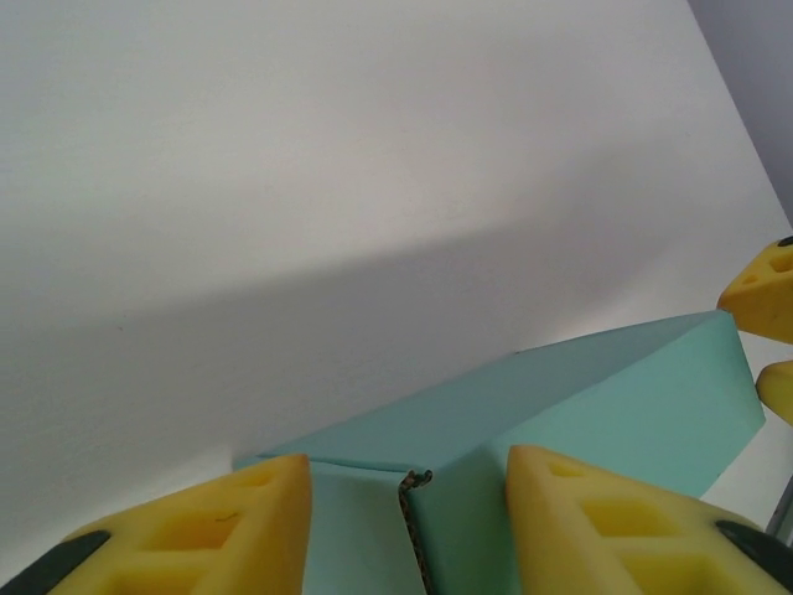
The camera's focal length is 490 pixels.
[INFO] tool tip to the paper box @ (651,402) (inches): 3.3
